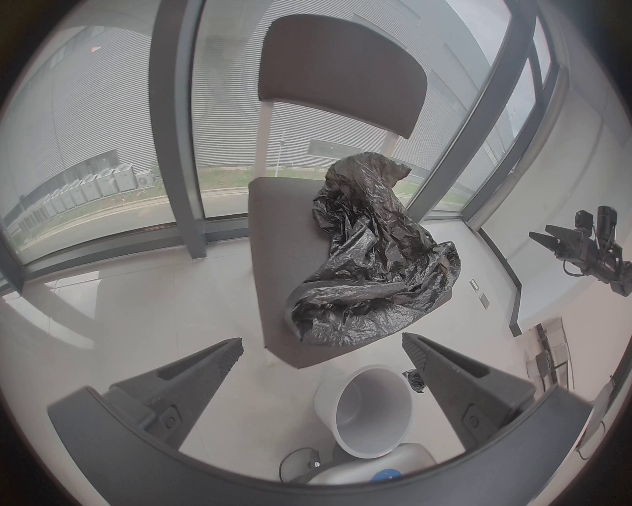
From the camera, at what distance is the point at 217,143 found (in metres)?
0.453

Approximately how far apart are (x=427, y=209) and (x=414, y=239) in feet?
3.799

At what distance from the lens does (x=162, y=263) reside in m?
0.512

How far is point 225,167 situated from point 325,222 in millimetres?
522

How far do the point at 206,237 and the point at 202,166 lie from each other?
0.951 feet

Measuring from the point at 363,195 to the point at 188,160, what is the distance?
1.686 ft

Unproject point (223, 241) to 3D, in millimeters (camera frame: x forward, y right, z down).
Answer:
(687, -400, -48)

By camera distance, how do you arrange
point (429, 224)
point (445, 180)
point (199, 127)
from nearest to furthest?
1. point (199, 127)
2. point (445, 180)
3. point (429, 224)

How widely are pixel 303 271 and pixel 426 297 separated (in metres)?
0.181

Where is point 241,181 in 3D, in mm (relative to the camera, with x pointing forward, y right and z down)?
(612, -294, -283)

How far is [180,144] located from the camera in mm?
308

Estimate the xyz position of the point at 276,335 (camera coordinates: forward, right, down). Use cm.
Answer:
(14.9, -3.6, 7.7)

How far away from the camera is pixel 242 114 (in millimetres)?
407

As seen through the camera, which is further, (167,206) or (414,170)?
(414,170)

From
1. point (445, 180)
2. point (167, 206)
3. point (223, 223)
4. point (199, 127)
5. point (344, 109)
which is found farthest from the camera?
point (445, 180)

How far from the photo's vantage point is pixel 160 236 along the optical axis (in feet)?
1.741

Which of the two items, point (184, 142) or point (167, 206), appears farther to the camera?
point (167, 206)

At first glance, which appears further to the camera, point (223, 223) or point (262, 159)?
point (223, 223)

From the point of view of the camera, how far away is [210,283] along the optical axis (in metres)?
0.545

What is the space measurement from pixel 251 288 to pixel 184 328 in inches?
10.49

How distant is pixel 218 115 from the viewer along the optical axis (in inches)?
14.93

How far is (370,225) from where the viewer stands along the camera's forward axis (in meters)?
0.256

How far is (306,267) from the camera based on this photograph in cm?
20.3
